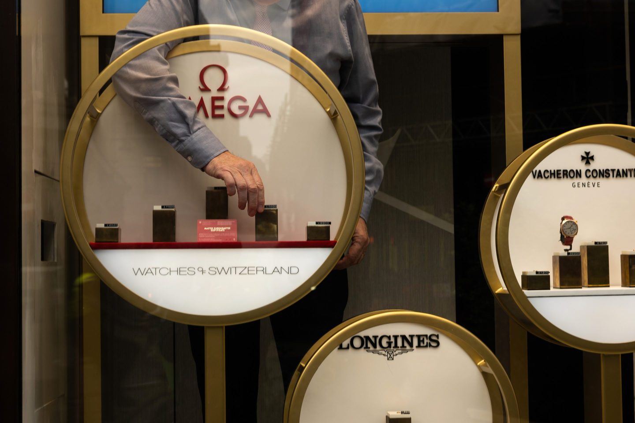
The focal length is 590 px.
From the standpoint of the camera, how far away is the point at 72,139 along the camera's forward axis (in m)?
1.19

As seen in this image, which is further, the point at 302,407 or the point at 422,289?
the point at 422,289

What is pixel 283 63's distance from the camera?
1.24 metres

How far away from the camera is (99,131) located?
122cm

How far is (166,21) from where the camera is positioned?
132cm

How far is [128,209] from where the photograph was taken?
1.20 meters

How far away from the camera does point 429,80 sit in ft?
4.93

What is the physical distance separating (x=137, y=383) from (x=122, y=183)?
53 centimetres

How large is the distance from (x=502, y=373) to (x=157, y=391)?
2.67ft

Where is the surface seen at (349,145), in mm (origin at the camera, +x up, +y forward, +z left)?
(137, 1226, -68)

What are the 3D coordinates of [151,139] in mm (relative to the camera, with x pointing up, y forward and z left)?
(150, 1232, 348)

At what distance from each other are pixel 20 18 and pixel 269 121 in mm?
556

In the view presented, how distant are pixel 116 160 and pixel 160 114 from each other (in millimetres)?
132

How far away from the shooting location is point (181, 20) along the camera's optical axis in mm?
1331

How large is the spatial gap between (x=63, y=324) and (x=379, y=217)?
797 millimetres

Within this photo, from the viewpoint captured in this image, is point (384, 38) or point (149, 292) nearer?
point (149, 292)

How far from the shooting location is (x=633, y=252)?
1391 millimetres

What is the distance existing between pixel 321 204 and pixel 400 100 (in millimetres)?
439

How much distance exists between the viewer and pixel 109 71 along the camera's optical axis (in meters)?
1.20

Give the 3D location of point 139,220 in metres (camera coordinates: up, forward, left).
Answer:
(-0.02, 1.20, 0.37)
